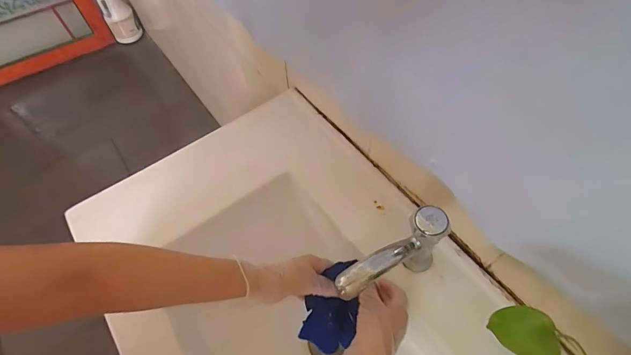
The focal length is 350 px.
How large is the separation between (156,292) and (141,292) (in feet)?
0.05

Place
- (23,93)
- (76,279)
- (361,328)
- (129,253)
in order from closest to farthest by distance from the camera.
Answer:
(76,279) < (129,253) < (361,328) < (23,93)

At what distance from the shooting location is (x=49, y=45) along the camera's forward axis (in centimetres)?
204.7

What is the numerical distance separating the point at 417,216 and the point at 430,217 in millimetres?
16

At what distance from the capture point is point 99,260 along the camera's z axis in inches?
13.04

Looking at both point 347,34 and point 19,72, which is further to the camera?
point 19,72

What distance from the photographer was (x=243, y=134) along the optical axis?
0.68 m

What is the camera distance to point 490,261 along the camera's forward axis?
491 mm

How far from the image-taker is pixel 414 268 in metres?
0.52

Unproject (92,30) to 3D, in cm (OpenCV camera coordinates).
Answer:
(-134.7, -88.8, 213.7)

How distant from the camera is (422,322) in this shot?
0.53 meters

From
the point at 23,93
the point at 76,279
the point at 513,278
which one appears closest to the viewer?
the point at 76,279

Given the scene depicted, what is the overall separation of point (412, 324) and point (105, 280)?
1.367 feet

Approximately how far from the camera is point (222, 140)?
0.67 m

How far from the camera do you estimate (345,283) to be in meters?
0.41

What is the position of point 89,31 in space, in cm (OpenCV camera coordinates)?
(-135.1, -87.5, 212.3)

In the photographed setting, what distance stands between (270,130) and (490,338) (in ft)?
1.60

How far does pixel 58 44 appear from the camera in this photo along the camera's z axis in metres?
2.08

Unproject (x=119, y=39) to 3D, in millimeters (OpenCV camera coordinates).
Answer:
(-1213, -855, 2194)

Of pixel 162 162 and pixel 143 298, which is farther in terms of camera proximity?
pixel 162 162

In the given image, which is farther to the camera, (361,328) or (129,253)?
(361,328)

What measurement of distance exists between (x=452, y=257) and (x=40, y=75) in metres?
2.60

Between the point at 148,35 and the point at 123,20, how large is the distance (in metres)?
0.15
